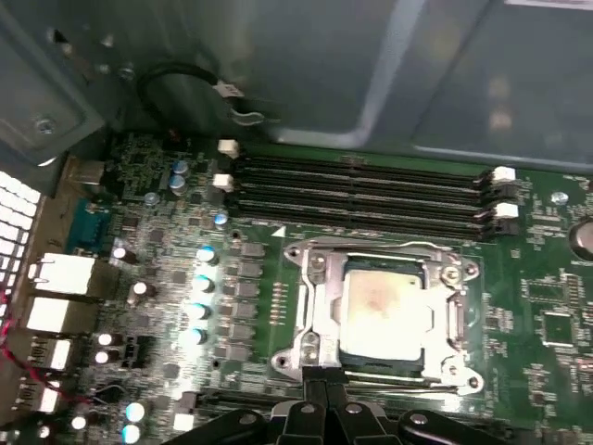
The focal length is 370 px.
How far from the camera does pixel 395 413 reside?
0.17 metres

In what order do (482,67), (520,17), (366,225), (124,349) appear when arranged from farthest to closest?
(366,225), (124,349), (482,67), (520,17)

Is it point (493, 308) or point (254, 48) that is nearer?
point (254, 48)

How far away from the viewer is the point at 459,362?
0.18 metres

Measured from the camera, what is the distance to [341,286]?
0.606ft

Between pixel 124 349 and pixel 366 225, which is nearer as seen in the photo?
pixel 124 349

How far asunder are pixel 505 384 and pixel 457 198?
0.318ft

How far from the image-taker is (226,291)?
19.0cm

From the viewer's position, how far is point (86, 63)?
142mm

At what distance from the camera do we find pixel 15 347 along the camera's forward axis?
0.515ft

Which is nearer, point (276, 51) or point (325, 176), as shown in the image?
point (276, 51)

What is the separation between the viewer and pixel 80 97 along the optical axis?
145 mm

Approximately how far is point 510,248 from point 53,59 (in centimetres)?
22.5

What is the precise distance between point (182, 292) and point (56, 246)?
0.06 m

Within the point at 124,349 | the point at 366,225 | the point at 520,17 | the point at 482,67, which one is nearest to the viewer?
the point at 520,17

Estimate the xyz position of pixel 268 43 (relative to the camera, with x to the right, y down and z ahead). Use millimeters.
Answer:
(-11, -74, 147)

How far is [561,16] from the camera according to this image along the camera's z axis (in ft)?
0.39

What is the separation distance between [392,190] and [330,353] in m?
0.09

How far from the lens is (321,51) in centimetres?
14.8

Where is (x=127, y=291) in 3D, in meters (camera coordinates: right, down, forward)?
(-0.087, 0.033, 0.190)

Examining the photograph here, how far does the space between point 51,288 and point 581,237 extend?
26.3 centimetres

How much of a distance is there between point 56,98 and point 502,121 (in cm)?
19.4

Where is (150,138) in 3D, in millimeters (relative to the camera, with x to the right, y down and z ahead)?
(-85, -53, 215)
